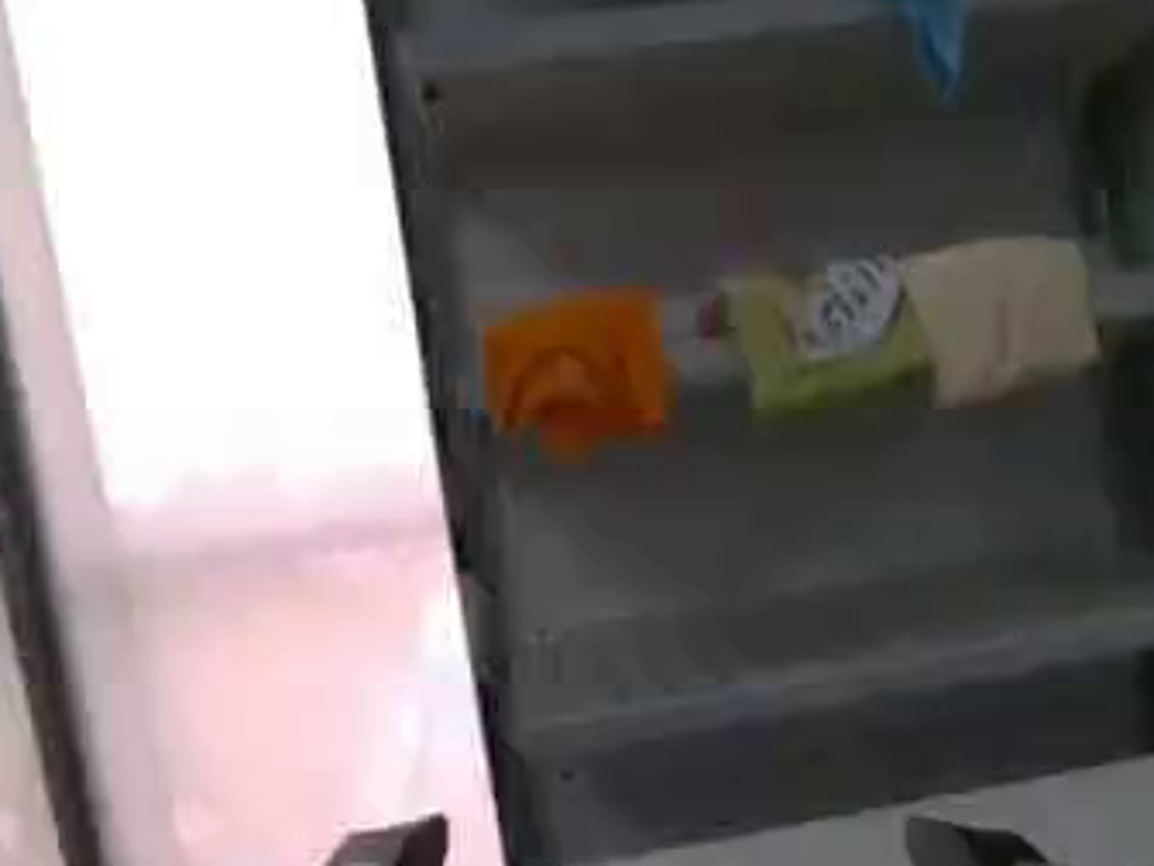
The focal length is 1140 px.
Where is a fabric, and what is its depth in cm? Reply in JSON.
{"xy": [575, 355], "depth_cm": 113.4}
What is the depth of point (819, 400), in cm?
116.2
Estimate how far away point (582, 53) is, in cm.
117.3
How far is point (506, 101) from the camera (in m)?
1.304
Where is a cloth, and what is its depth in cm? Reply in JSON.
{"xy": [1001, 290], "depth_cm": 118.7}
